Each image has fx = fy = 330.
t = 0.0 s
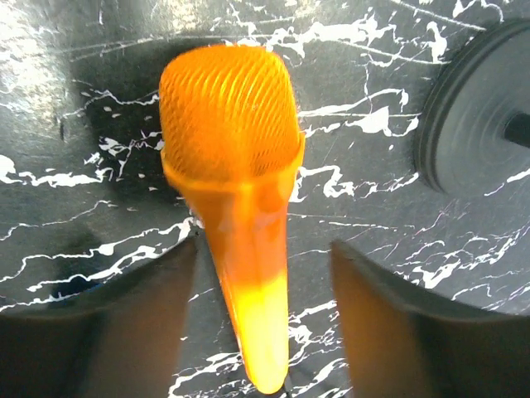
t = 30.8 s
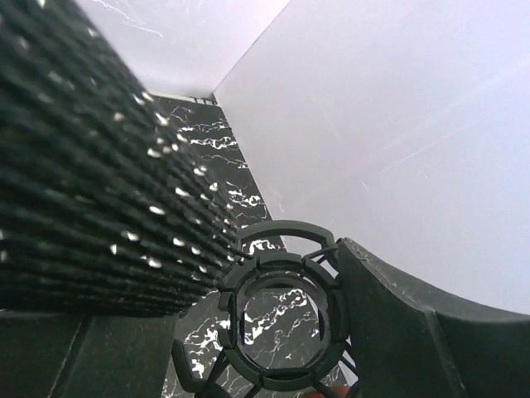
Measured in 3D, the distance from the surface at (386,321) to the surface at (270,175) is 695 mm.
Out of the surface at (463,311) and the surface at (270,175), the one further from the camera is the surface at (270,175).
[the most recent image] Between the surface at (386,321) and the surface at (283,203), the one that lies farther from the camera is the surface at (283,203).
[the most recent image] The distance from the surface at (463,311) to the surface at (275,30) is 773 mm.
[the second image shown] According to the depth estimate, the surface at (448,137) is 545 mm from the camera.
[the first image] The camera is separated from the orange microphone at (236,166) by 107 mm.
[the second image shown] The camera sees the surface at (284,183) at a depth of 752 mm.
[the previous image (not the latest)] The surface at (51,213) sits 140 mm from the camera.
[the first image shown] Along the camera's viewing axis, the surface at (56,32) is 110 mm out.
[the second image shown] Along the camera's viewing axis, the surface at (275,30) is 724 mm out.
